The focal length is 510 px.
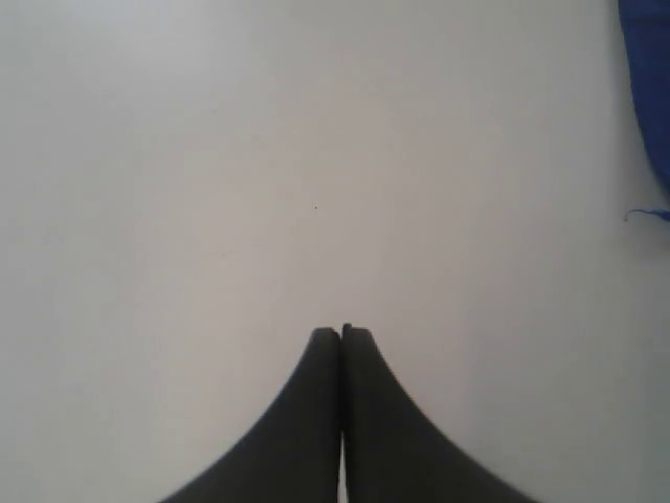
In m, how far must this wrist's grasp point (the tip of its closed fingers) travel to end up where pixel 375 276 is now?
0.17

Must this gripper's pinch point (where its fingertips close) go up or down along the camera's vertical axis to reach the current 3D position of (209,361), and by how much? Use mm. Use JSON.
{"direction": "down", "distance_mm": 42}

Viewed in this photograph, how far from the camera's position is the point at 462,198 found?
11.68 inches

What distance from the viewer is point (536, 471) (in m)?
0.26

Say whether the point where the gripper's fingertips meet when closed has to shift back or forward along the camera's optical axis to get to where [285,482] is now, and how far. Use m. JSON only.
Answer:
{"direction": "back", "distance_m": 0.057}

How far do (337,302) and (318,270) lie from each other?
0.069 ft

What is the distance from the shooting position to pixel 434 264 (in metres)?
0.29

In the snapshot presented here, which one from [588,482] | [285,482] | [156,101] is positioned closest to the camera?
[285,482]

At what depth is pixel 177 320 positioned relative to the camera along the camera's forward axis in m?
0.30

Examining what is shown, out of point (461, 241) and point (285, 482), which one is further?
point (461, 241)

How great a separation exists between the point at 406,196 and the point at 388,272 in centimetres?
4.6

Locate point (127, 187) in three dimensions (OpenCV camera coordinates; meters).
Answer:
(-0.126, -0.025, 0.316)

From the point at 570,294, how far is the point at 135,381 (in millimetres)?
244

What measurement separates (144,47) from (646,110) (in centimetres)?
30.5

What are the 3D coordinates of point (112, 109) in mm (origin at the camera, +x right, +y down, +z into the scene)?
(-139, -75, 328)

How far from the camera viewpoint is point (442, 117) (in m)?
0.31

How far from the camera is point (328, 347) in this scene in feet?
0.34

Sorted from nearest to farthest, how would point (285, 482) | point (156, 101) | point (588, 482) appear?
point (285, 482) → point (588, 482) → point (156, 101)

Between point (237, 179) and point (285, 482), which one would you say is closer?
point (285, 482)

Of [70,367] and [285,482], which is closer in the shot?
[285,482]

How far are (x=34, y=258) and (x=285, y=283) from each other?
0.15 m

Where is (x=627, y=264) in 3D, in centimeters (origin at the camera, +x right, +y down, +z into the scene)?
(16.0, 2.0, 28.3)

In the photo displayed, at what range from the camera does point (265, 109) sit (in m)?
0.32

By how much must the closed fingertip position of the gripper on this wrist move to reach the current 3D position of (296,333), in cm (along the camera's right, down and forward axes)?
(-2.2, 2.7, 16.8)

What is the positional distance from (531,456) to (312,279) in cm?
14.5

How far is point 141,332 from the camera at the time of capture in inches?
11.63

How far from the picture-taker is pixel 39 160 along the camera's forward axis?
324 mm
